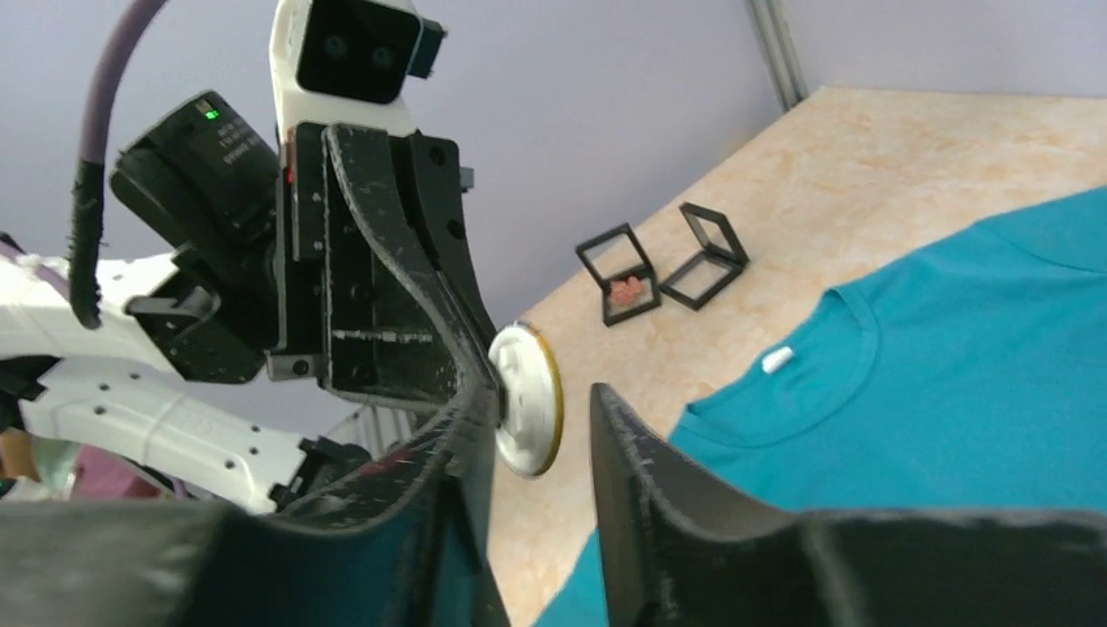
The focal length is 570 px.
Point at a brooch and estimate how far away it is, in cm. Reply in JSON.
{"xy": [526, 399], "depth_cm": 14.9}
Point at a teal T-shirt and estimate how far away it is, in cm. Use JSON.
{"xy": [940, 379], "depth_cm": 40.0}
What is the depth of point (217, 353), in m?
0.308
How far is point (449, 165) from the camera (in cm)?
22.5
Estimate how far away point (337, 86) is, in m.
0.221
